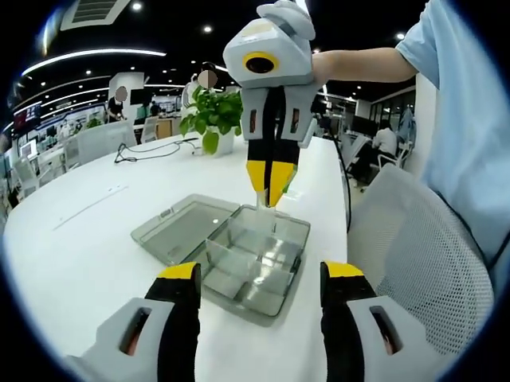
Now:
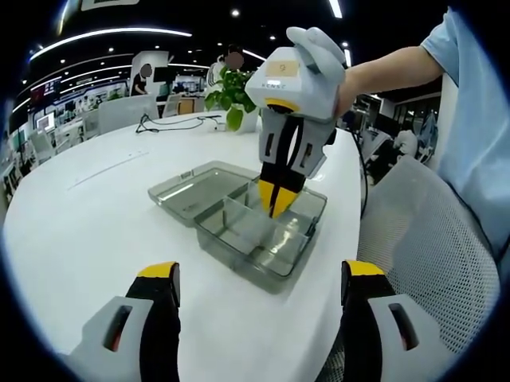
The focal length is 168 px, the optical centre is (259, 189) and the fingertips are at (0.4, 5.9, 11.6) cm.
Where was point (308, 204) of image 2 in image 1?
[292, 233]
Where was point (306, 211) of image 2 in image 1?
[290, 239]
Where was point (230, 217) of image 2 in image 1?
[214, 256]
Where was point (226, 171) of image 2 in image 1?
[206, 204]
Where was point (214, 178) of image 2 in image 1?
[195, 213]
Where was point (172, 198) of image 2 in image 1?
[155, 239]
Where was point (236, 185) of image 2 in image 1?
[216, 222]
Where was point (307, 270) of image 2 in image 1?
[297, 300]
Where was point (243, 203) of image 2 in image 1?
[225, 241]
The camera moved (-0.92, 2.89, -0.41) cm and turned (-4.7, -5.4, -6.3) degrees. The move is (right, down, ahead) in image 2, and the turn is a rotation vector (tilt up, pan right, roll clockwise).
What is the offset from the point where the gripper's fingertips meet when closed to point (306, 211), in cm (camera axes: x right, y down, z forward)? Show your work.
Same point in image 1: (290, 239)
Lens distortion: too large to triangulate
Depth ≈ 26.7 cm
Right of the camera ≈ 7.7 cm
Down from the camera ≈ 3.5 cm
From the fingertips = (right, down, depth) − fingertips = (7.7, 3.5, 26.7) − (0.4, 5.9, 11.6) = (7.3, -2.4, 15.1) cm
Between the fingers? no
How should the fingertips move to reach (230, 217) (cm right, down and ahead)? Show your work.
Same point in image 1: (214, 256)
Lens distortion: too large to triangulate
Depth ≈ 22.2 cm
Right of the camera = (x − centre x) × depth ÷ focal length = (230 − 259) × 22.2 ÷ 168 = -3.8 cm
Down from the camera = (y − centre y) × depth ÷ focal length = (217 − 189) × 22.2 ÷ 168 = 3.7 cm
From the fingertips = (right, down, depth) − fingertips = (-3.8, 3.7, 22.2) − (0.4, 5.9, 11.6) = (-4.2, -2.2, 10.6) cm
Between the fingers? no
